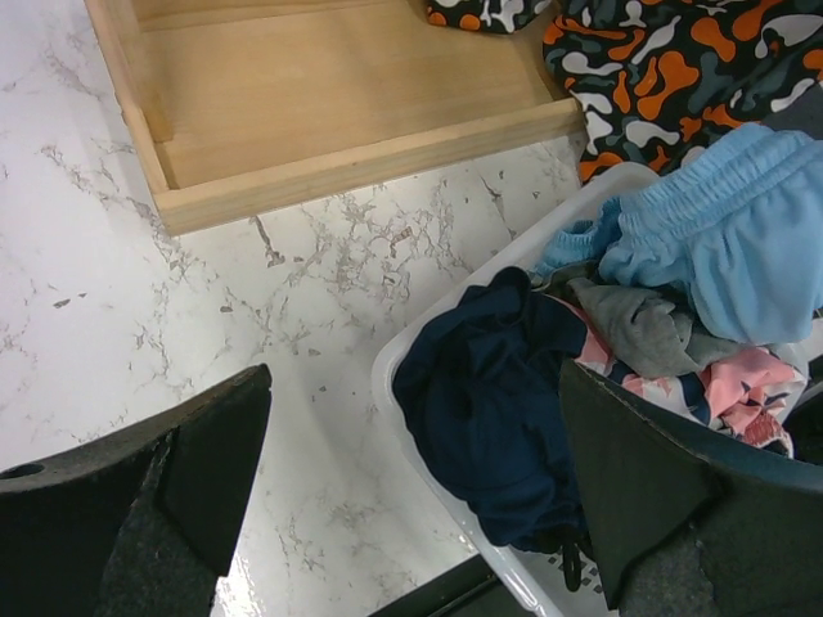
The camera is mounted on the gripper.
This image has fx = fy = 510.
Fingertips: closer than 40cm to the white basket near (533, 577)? Yes.
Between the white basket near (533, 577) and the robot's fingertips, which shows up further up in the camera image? The robot's fingertips.
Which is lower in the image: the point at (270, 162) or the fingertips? The fingertips.
